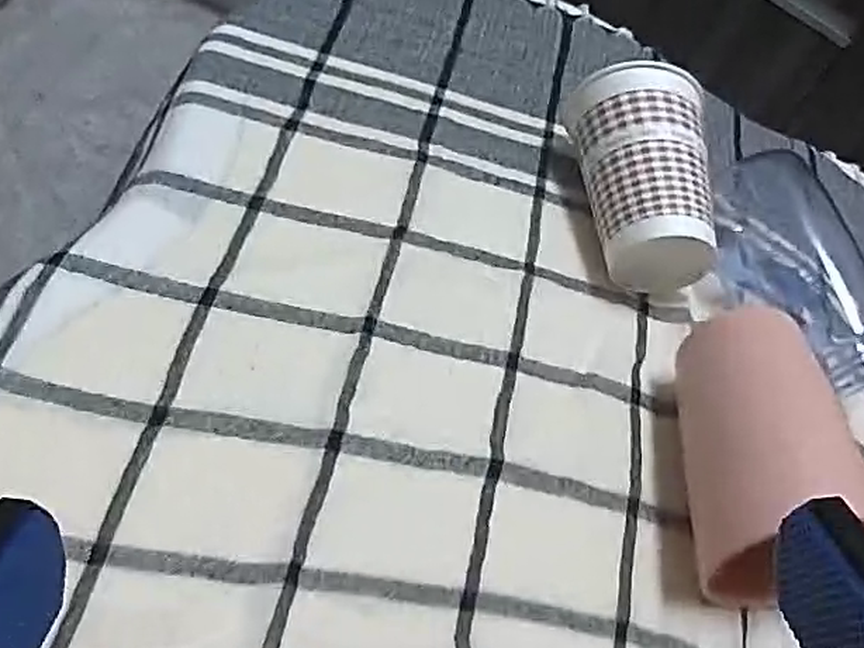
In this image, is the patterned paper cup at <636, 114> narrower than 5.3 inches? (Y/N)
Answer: Y
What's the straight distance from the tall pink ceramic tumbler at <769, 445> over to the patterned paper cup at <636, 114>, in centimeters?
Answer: 17.3 centimeters
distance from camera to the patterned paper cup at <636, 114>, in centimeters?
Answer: 39.5 centimeters
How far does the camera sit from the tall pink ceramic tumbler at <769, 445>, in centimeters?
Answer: 29.0 centimeters
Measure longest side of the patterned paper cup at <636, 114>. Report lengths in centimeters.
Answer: 11.2 centimeters
